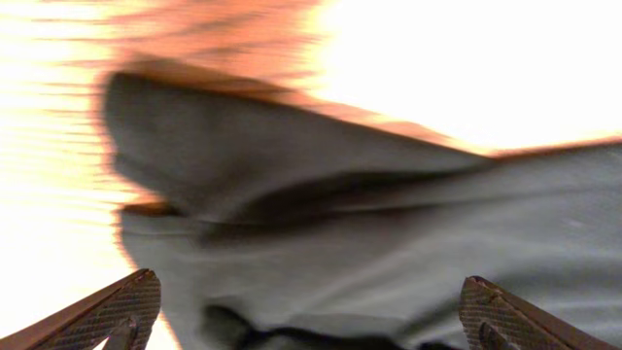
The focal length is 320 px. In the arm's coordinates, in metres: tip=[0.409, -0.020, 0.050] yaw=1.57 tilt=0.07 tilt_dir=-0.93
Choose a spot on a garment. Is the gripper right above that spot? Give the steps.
Garment: pixel (333, 224)
Going straight down, the gripper lands at: (317, 190)
Error right in the image ≈ 0.008 m
Error up in the image ≈ -0.019 m
Image right, in the arm's axes = (cos(yaw), sin(yaw)) = (cos(1.57), sin(1.57)) = (0.001, 1.000)
Image up, in the arm's axes = (-sin(yaw), cos(yaw)) = (-1.000, 0.001)
Move = error right × image right + error up × image up = 0.008 × (0.001, 1.000) + (-0.019) × (-1.000, 0.001) = (0.019, 0.008) m
Goal = tip + move = (0.409, -0.020) + (0.019, 0.008) = (0.428, -0.012) m
Length of the move = √(0.019² + 0.008²) = 0.021 m
Lined up (within 0.02 m)? 0.021 ≥ 0.02, so no
